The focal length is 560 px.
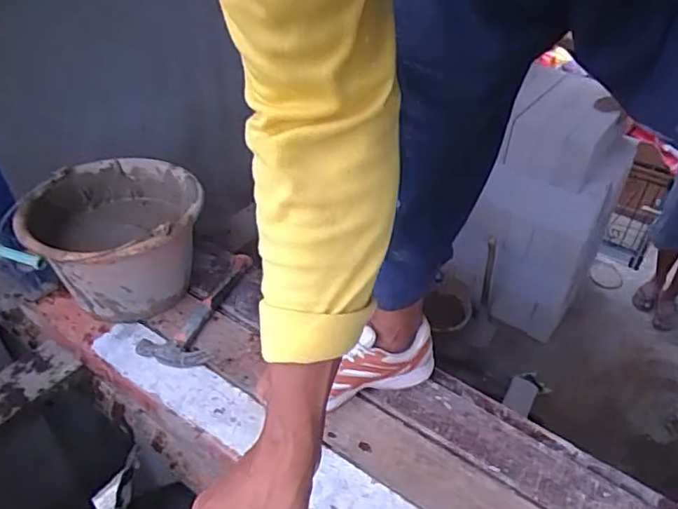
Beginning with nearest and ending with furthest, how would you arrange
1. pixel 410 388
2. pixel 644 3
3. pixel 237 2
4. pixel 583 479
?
pixel 237 2
pixel 644 3
pixel 583 479
pixel 410 388

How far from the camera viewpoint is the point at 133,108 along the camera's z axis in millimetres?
1252

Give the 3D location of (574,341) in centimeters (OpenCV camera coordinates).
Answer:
(103.0, 38.1, 238.0)

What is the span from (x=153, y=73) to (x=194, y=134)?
0.175 meters

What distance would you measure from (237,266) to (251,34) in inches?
31.64

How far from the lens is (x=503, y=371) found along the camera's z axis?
233.6 centimetres

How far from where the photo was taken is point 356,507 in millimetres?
748

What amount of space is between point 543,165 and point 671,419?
113.7cm

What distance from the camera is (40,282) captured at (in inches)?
40.19

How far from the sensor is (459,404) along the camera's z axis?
2.922ft

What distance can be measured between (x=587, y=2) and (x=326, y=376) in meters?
0.360

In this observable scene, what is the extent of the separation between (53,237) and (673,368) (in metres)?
2.344

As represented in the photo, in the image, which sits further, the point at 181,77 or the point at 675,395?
the point at 675,395

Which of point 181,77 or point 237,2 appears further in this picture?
point 181,77

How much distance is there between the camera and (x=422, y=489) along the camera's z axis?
2.530 feet

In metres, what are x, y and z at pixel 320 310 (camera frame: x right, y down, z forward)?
(-0.013, 0.039, 0.391)

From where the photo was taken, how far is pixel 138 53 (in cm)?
125.8

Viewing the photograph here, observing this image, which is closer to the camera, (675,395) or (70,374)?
(70,374)

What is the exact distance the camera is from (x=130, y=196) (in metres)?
1.082

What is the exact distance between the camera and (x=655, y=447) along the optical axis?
201.9 centimetres

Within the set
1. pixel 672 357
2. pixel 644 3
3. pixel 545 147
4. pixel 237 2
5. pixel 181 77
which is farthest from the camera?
pixel 672 357

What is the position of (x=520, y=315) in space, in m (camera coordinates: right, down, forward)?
(0.798, 0.266, 2.406)

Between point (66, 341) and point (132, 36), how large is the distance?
664 mm
